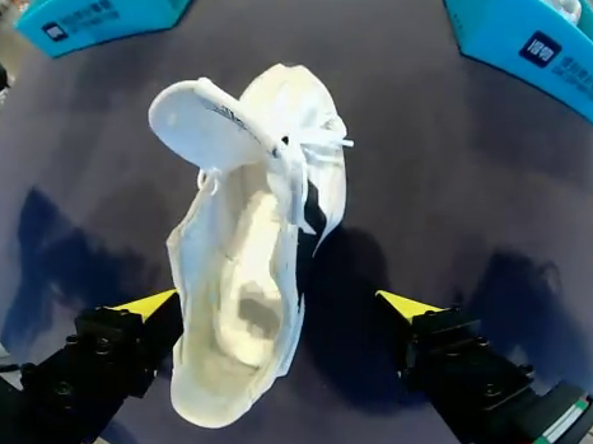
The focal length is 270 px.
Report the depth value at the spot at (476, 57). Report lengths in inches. I'd say 9.8 inches.
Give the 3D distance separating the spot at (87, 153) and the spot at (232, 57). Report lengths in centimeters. 23.2 centimeters or so.
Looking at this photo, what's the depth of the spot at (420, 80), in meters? I'd estimate 0.254 meters.
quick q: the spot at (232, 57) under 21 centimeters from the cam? No
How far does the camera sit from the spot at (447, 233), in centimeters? Its depth is about 23.5 centimeters.
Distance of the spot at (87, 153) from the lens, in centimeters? About 27.0 centimeters from the camera.
